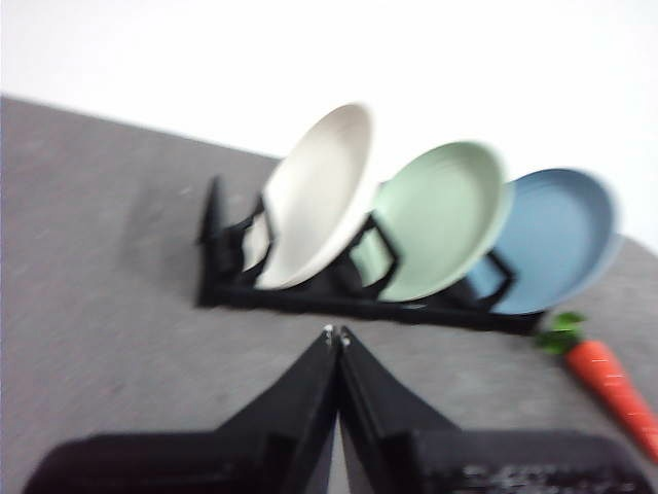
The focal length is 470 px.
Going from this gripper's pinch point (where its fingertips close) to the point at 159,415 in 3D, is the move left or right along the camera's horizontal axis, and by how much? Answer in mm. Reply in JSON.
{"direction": "left", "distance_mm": 121}

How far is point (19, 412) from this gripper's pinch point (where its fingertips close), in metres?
0.265

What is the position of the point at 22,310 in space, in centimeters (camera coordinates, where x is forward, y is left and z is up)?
(35.9, 24.1, -4.8)

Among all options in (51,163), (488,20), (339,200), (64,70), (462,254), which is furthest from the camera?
(488,20)

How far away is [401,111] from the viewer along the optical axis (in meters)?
0.843

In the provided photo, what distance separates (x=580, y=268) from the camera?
0.518 meters

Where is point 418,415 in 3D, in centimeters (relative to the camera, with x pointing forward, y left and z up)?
(8.3, -1.5, -3.0)

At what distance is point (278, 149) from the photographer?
81.3cm

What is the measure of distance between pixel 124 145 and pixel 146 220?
198 mm

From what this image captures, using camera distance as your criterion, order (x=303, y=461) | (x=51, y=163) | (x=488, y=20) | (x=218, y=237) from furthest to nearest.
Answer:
(x=488, y=20), (x=51, y=163), (x=218, y=237), (x=303, y=461)

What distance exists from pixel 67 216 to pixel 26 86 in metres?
0.314

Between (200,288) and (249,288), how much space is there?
0.043 metres

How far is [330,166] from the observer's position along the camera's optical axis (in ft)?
1.570

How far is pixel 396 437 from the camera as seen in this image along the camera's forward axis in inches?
2.45

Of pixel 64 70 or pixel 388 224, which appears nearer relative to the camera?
pixel 388 224

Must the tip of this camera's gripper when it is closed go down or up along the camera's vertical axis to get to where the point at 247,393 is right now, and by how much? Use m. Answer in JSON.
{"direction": "down", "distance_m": 0.086}

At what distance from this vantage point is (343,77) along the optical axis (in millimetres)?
779

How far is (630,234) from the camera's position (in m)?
1.162

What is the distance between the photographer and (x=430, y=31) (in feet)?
2.555

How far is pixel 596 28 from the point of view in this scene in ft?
2.794

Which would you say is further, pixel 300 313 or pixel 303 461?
pixel 300 313

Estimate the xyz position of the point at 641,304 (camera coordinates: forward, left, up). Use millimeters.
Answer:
(760, -493, -91)

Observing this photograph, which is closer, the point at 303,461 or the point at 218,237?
the point at 303,461

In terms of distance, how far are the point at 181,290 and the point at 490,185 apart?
328 mm

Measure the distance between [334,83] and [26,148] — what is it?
455mm

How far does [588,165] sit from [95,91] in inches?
37.77

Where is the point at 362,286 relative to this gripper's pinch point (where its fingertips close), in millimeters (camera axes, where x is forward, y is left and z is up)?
(372, -28, -15)
